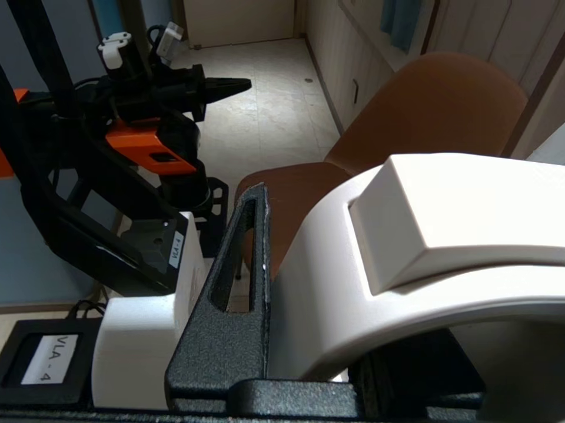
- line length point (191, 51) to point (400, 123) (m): 2.67
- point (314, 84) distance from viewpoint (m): 2.60
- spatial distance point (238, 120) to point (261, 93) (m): 0.39
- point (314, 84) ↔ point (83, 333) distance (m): 2.39
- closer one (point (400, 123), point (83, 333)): point (83, 333)
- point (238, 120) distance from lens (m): 2.22
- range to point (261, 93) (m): 2.50
